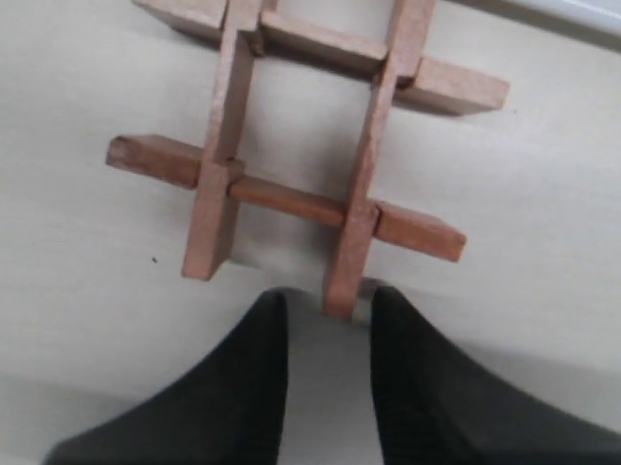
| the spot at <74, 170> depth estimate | 121 millimeters |
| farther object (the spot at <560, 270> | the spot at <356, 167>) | the spot at <560, 270> |
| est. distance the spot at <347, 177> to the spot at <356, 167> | 16 millimeters |
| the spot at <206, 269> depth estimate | 100 millimeters |
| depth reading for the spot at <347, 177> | 121 millimeters |
